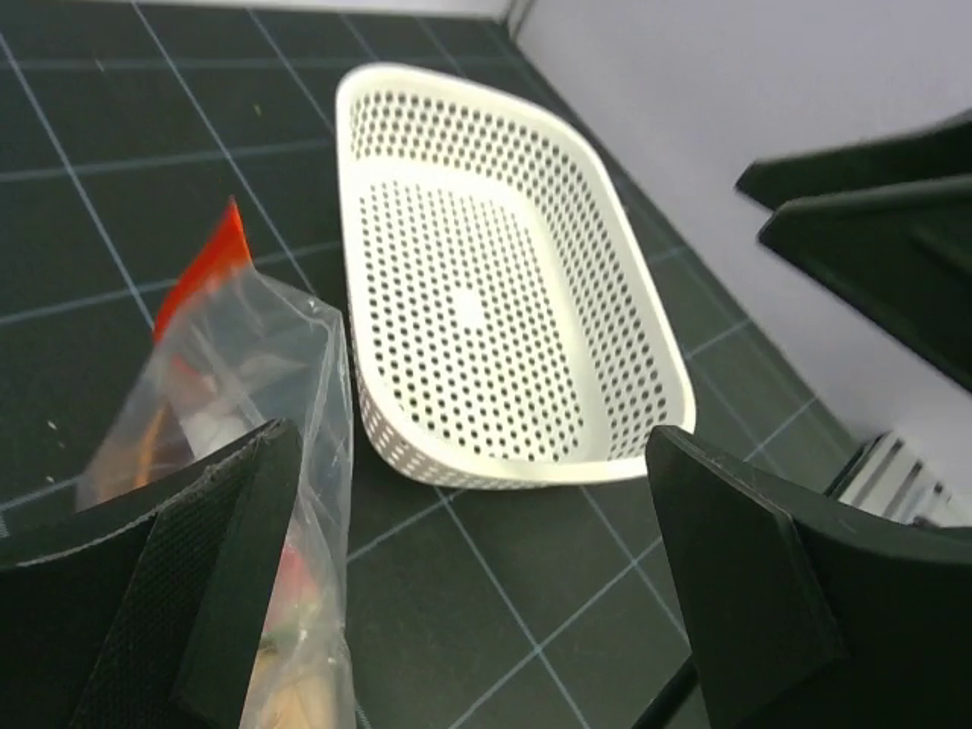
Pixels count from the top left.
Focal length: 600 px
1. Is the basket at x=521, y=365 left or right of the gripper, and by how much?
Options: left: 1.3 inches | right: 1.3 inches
right: 1.3 inches
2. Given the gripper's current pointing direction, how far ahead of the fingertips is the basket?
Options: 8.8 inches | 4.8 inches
8.8 inches
